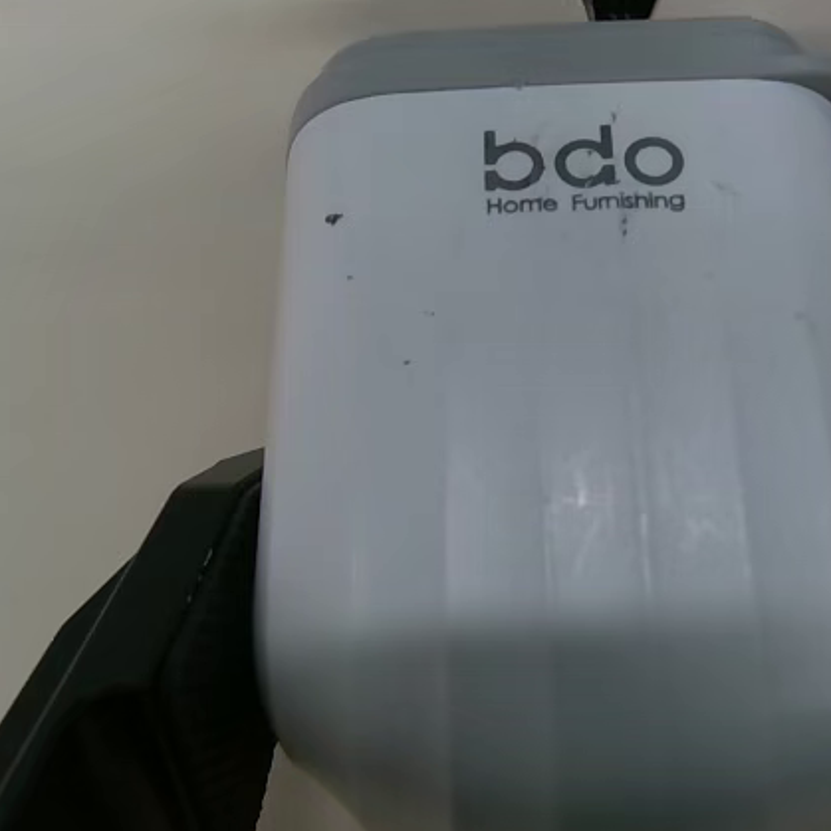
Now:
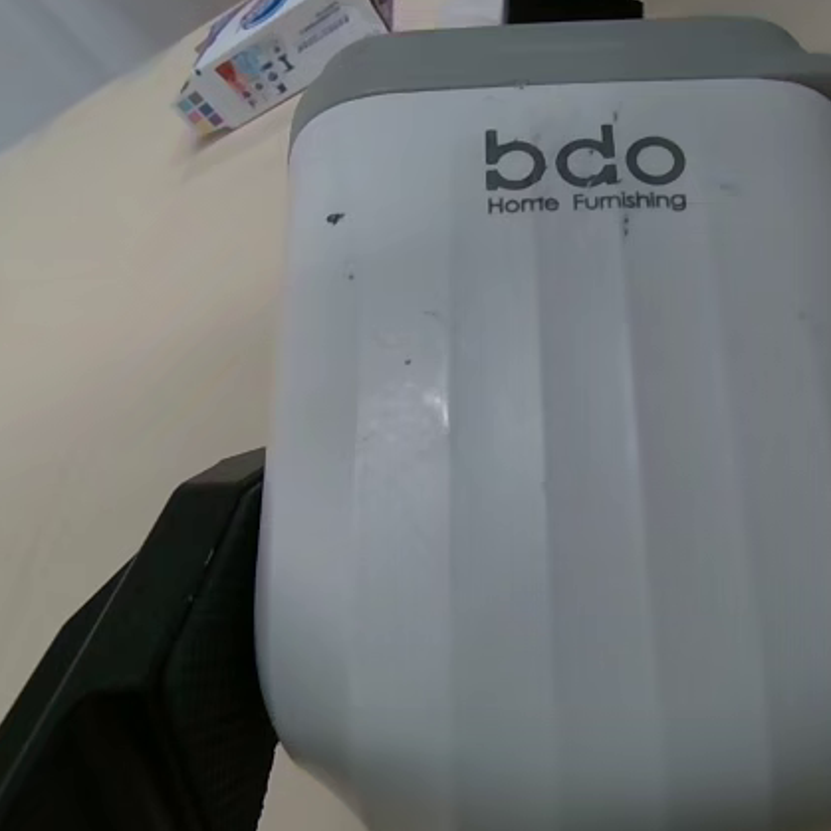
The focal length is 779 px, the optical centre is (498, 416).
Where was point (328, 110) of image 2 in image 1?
moved
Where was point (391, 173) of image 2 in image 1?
moved
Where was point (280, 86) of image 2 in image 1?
out of view
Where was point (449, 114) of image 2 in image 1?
moved
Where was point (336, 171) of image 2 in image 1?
moved
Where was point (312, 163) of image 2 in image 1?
moved
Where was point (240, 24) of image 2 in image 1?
out of view
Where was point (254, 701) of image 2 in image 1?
on the gripper
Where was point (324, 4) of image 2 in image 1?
out of view
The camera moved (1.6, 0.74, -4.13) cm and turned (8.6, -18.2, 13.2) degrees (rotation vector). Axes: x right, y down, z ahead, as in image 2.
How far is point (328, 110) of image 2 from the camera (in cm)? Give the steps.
In image 1: it moved, so can't triangulate
Depth by eye: about 8.5 cm
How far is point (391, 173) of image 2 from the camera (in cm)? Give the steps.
In image 1: it moved, so can't triangulate
Depth by eye: about 8.0 cm
